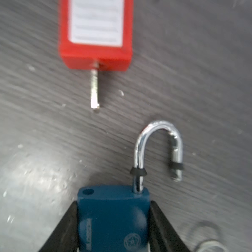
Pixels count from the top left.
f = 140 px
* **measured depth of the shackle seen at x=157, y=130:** 0.105 metres
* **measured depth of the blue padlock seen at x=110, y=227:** 0.081 metres
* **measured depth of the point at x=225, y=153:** 0.115 metres
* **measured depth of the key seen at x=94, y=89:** 0.076 metres
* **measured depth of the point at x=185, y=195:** 0.113 metres
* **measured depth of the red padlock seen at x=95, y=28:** 0.072 metres
